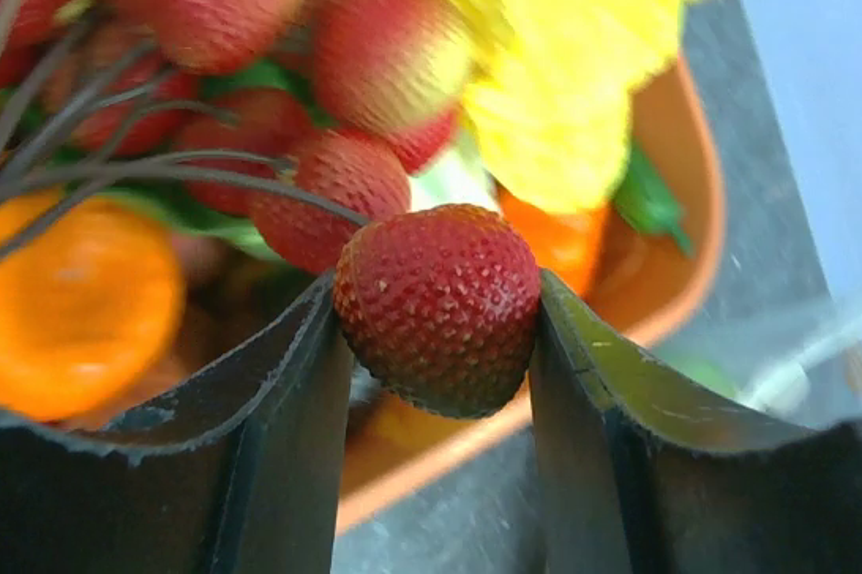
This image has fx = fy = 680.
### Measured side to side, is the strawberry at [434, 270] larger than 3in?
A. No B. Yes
A

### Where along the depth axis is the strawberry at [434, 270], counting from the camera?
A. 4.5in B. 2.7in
A

